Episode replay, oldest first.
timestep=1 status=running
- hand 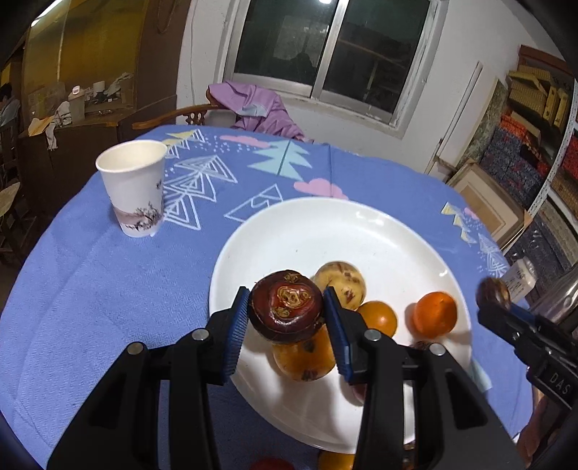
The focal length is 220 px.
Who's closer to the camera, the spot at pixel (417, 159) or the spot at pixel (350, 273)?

the spot at pixel (350, 273)

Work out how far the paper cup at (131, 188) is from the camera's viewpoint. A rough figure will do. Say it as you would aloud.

sixteen centimetres

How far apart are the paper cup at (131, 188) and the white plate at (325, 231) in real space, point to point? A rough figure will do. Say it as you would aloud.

twenty centimetres

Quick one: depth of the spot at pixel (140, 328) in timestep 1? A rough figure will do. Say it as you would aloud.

fourteen centimetres

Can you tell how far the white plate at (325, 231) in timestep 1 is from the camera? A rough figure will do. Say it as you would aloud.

twenty-five centimetres

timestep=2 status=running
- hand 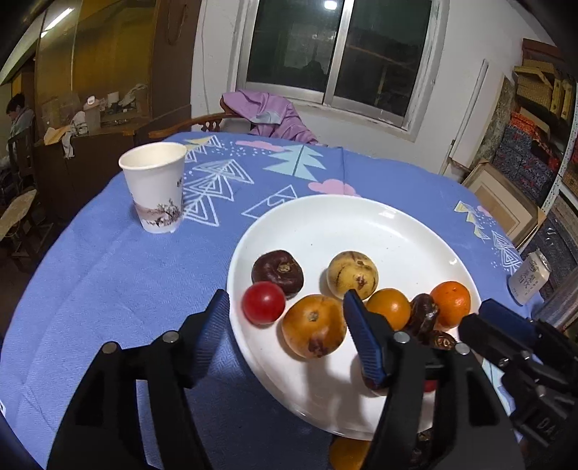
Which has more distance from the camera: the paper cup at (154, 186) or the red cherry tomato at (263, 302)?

the paper cup

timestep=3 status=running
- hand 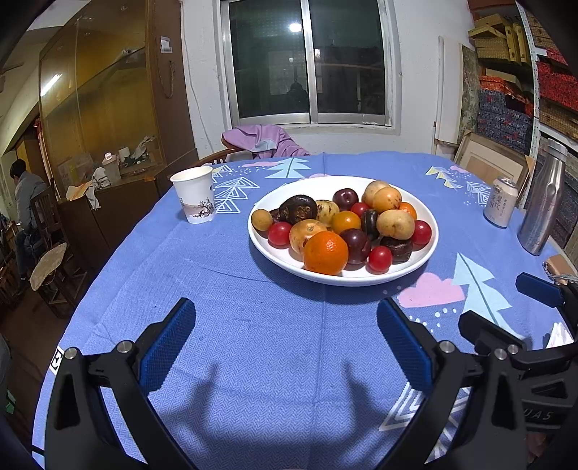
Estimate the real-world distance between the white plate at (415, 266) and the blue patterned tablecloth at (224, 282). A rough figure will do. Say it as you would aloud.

twenty-one centimetres

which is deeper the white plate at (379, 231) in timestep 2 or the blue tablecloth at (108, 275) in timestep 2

the white plate

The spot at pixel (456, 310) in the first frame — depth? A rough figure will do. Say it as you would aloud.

sixteen centimetres

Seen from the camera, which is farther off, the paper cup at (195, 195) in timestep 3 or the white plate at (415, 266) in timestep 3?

the paper cup

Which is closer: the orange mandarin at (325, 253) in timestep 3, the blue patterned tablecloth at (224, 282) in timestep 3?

the orange mandarin

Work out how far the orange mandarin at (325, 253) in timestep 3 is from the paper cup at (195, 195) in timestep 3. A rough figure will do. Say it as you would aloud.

twenty-four centimetres

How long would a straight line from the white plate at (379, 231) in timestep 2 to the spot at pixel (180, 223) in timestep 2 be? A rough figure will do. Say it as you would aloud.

twenty-four centimetres

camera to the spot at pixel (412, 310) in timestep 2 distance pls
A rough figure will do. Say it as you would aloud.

fifteen centimetres

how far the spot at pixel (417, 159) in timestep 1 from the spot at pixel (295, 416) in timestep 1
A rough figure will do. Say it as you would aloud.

one hundred fifty-six centimetres

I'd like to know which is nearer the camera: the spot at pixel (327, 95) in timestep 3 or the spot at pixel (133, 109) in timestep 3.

the spot at pixel (133, 109) in timestep 3

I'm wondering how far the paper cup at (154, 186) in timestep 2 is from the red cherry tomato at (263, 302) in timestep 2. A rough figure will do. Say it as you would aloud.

fifteen centimetres

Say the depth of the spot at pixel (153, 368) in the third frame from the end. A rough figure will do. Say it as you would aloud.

six centimetres

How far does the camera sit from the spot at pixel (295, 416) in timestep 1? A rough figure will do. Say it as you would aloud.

eleven centimetres

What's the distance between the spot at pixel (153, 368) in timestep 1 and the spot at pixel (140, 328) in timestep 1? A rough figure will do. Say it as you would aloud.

ten centimetres

